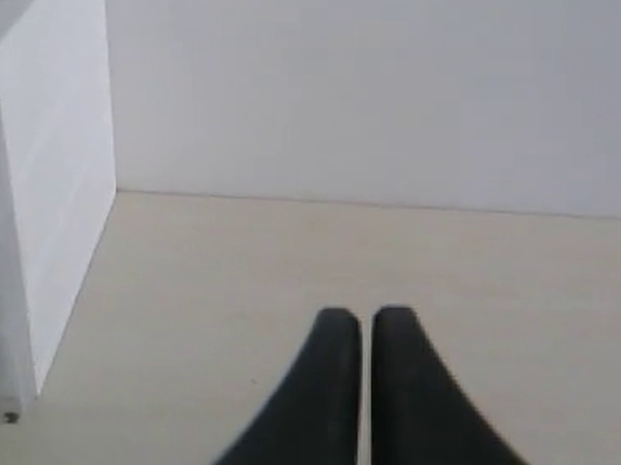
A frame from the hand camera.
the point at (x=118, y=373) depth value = 22.6 inches
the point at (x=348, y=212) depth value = 29.1 inches
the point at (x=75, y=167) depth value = 22.9 inches
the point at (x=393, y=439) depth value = 3.4 inches
